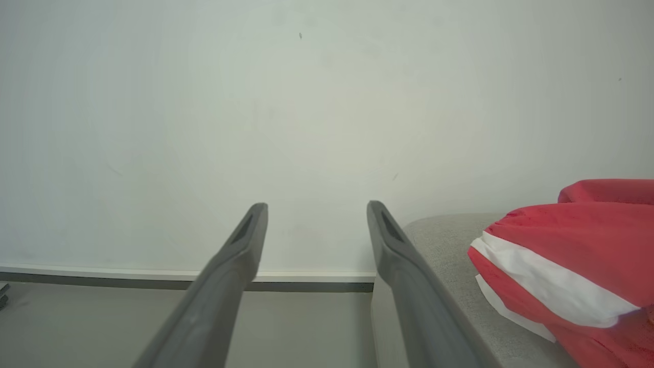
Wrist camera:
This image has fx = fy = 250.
Measured from the camera, point x=55, y=354 is 519 mm away.
As the crow flies, point x=112, y=311 to point x=239, y=92 is 650 mm.
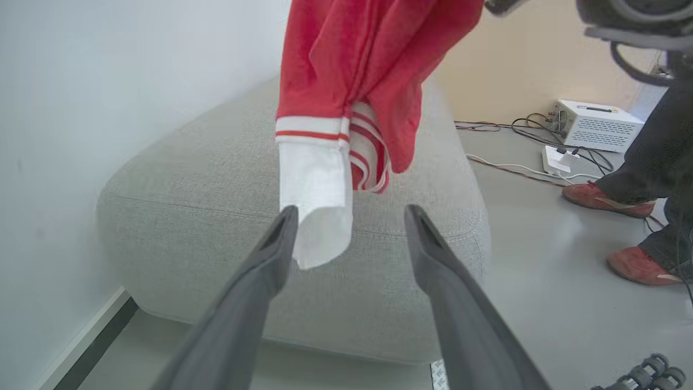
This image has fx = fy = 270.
Measured from the camera, point x=607, y=160 is 1082 mm away.
As the crow flies, point x=87, y=45 to point x=541, y=198 is 1198 mm.
